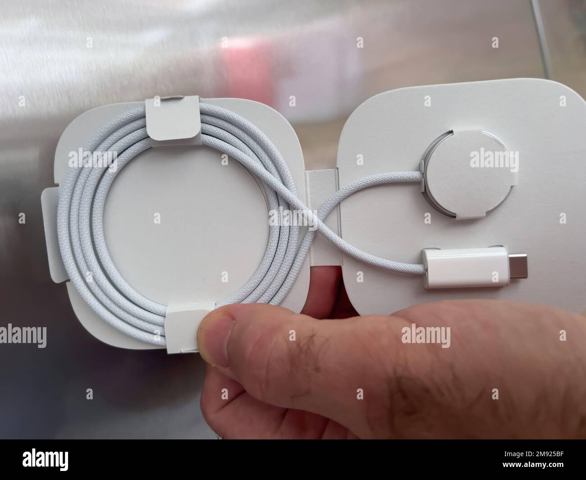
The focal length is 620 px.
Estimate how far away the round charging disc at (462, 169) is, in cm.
19.3
